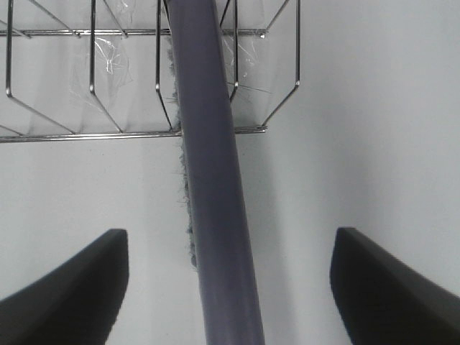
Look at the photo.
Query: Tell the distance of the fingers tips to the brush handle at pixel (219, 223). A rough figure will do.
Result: ~7 centimetres.
